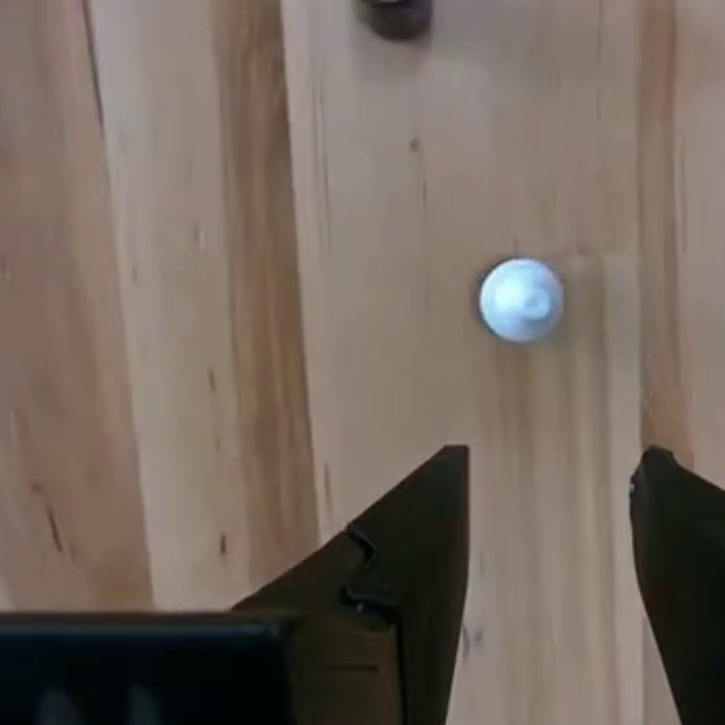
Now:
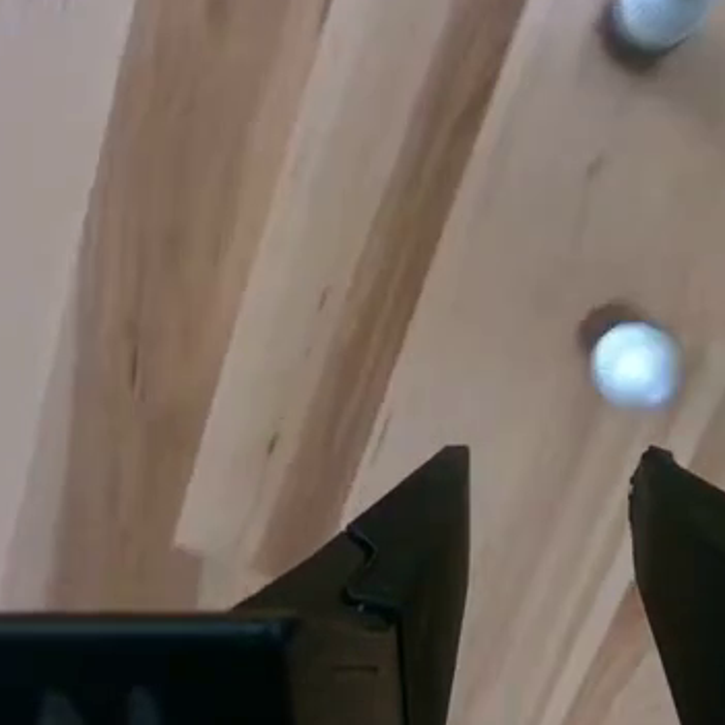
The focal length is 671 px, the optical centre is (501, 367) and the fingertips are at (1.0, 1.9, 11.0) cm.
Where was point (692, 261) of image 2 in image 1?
[547, 188]
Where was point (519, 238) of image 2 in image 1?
[374, 235]
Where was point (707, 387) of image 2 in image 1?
[622, 304]
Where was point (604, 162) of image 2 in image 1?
[421, 136]
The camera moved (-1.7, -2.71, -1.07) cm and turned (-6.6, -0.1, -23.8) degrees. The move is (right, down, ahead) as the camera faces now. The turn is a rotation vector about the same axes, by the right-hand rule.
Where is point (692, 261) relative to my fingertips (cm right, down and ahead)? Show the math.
In image 1: (547, 188)
Lens distortion: small
Corrected for the turn = (547, 188) rotated by (6.6, 0.1, 23.8) degrees = (637, 140)
Disparity in y = 140 − 261 = -121 px
Pixels from centre = 140 − 367 = -227 px
Depth = (focal length × move down − pixels from centre × move ahead) ÷ disparity = (671 × (-2.71) − (-227) × (-1.07)) ÷ (-121) = (-1818.41 − 242.89) ÷ (-121) = -2061.3 ÷ (-121) = 17.0 cm
Right of the camera = (x − centre x) × depth ÷ focal length = (692 − 501) × 17.0 ÷ 671 = 4.8 cm
Down from the camera = (y − centre y) × depth ÷ focal length = (261 − 367) × 17.0 ÷ 671 = -2.7 cm
From the fingertips = (right, down, depth) − fingertips = (4.8, -2.7, 17.0) − (1.0, 1.9, 11.0) = (3.8, -4.6, 6.0) cm
Is that point where the fingertips would close? no
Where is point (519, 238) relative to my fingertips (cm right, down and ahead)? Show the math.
In image 1: (374, 235)
Lens distortion: small
Corrected for the turn = (374, 235) rotated by (6.6, 0.1, 23.8) degrees = (453, 113)
Disparity in y = 113 − 238 = -125 px
Pixels from centre = 113 − 367 = -254 px
Depth = (focal length × move down − pixels from centre × move ahead) ÷ disparity = (671 × (-2.71) − (-254) × (-1.07)) ÷ (-125) = (-1818.41 − 271.78) ÷ (-125) = -2090.19 ÷ (-125) = 16.7 cm
Right of the camera = (x − centre x) × depth ÷ focal length = (519 − 501) × 16.7 ÷ 671 = 0.4 cm
Down from the camera = (y − centre y) × depth ÷ focal length = (238 − 367) × 16.7 ÷ 671 = -3.2 cm
From the fingertips = (right, down, depth) − fingertips = (0.4, -3.2, 16.7) − (1.0, 1.9, 11.0) = (-0.6, -5.1, 5.7) cm
Is that point where the fingertips would close? no
